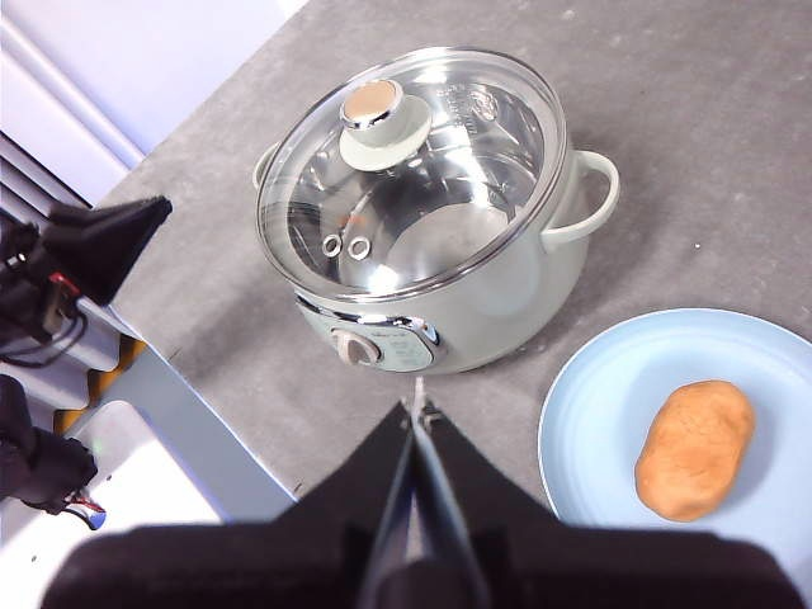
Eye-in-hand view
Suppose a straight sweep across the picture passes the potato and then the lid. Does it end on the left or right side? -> Left.
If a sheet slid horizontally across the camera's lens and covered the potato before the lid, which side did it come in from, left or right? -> Right.
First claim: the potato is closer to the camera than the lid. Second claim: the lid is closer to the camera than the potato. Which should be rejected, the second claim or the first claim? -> The second claim.
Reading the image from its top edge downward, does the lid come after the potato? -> No.
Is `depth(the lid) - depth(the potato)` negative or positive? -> Positive.
